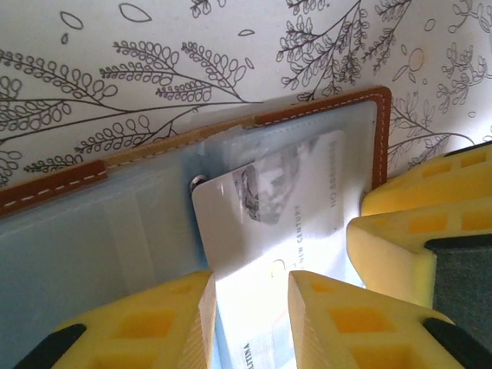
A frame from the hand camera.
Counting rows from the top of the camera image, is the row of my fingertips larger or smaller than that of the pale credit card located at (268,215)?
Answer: larger
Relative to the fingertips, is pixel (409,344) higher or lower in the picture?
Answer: lower
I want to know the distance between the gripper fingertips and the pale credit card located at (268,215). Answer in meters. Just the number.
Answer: 0.02
